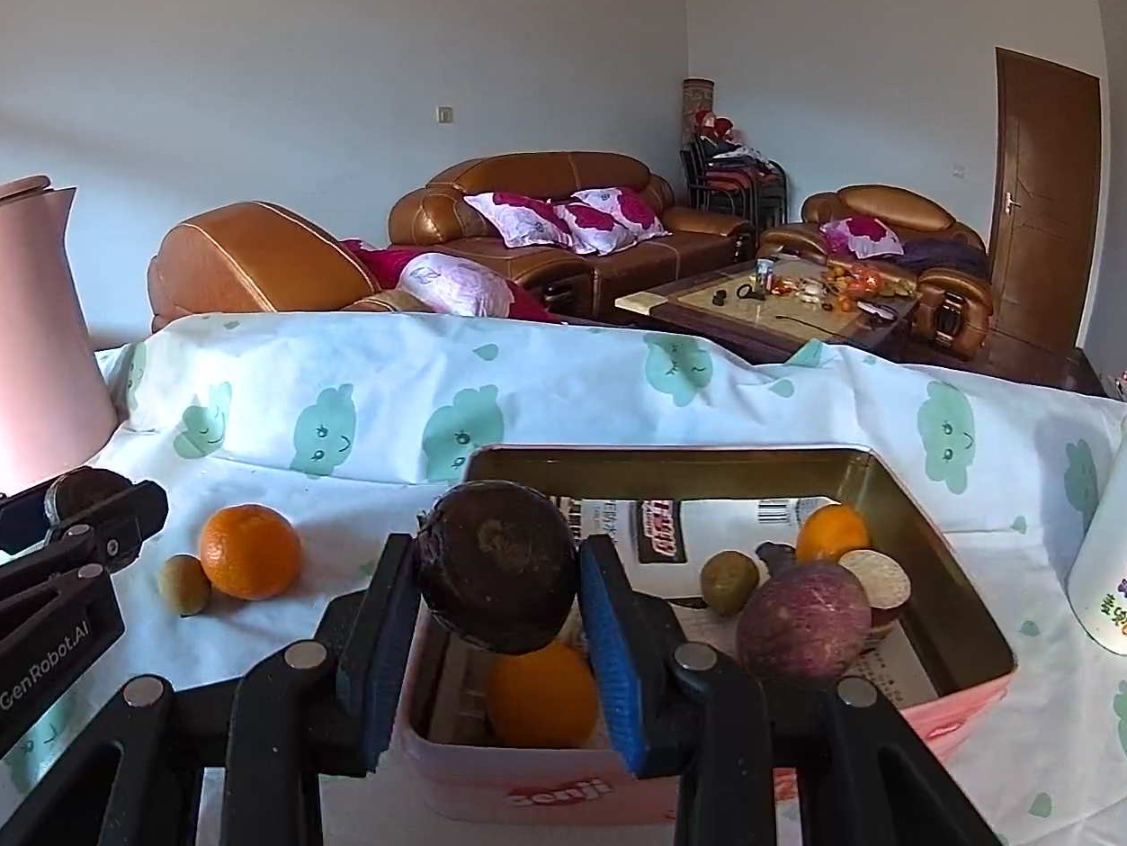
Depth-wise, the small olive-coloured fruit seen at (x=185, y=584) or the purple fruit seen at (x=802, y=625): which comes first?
The purple fruit, it seems.
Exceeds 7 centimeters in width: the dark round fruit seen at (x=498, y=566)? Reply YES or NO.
NO
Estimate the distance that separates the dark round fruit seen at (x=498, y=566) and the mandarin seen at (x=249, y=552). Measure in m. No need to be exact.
Somewhere around 0.15 meters.
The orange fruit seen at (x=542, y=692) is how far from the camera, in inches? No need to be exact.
It's 6 inches away.
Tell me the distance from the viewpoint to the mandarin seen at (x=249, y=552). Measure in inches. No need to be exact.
About 8 inches.
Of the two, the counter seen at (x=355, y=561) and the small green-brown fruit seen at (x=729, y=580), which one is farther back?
Probably the counter.
